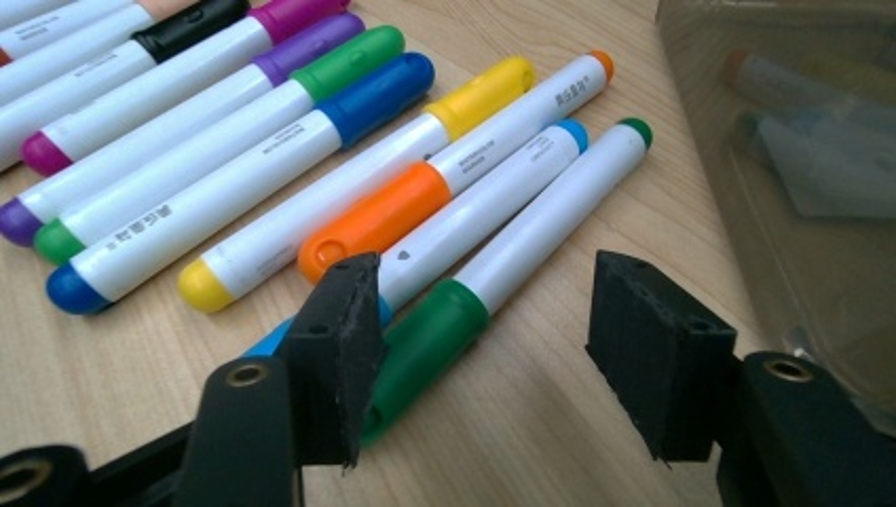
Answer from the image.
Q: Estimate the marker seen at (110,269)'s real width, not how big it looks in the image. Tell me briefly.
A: Maybe 1.4 cm.
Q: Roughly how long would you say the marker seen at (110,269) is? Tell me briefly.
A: Looks like 13.3 cm.
